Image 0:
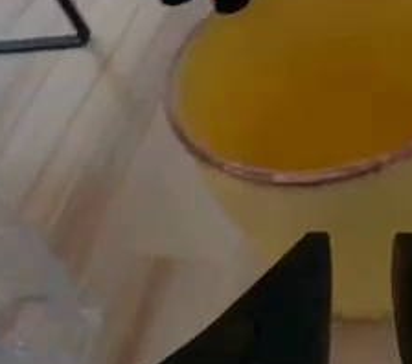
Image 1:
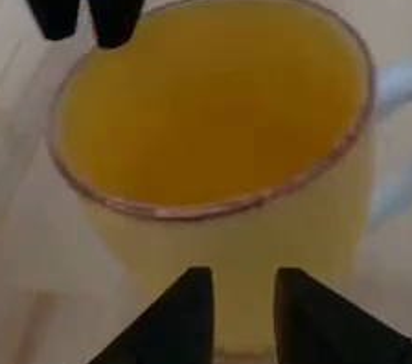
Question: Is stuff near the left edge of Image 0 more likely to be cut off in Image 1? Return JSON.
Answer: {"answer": "yes"}

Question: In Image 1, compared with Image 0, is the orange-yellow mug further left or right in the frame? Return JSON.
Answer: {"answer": "left"}

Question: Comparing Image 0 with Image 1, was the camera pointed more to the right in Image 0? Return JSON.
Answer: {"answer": "no"}

